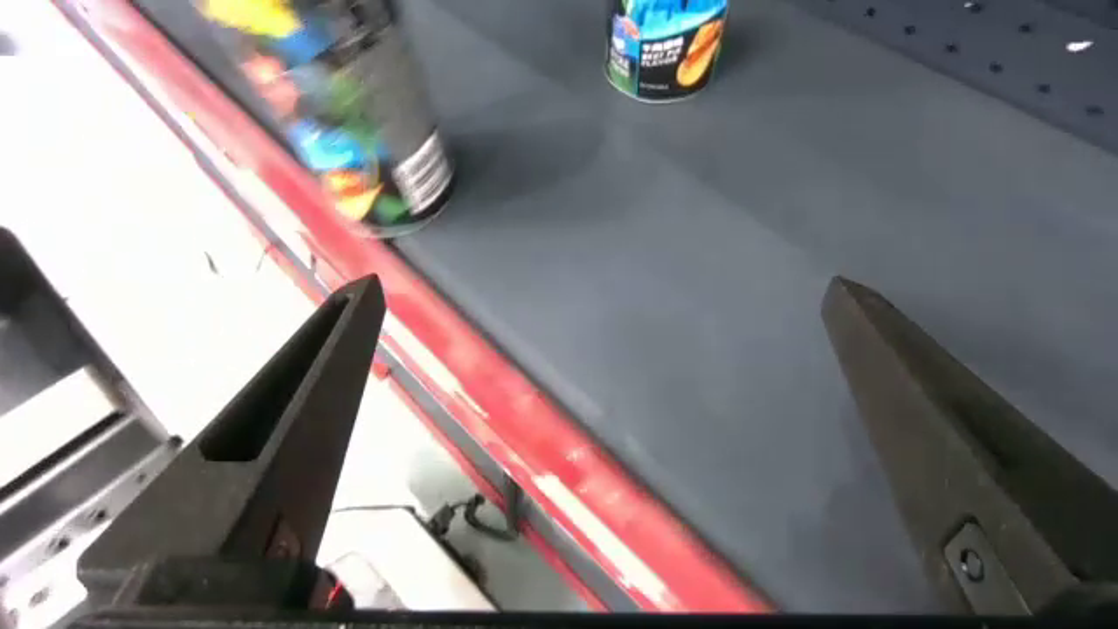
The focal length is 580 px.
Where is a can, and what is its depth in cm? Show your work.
Pixel: (666, 32)
Opposite edges: (608, 50), (718, 50)
Apparent size = 718 - 608 = 110 px
Real size ≈ 6.0 cm
Distance = focal length · real size / apparent size = 580 · 6.0 / 110 = 31.6 cm
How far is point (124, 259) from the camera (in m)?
1.446
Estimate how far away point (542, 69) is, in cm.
35.4
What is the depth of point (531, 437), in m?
0.252
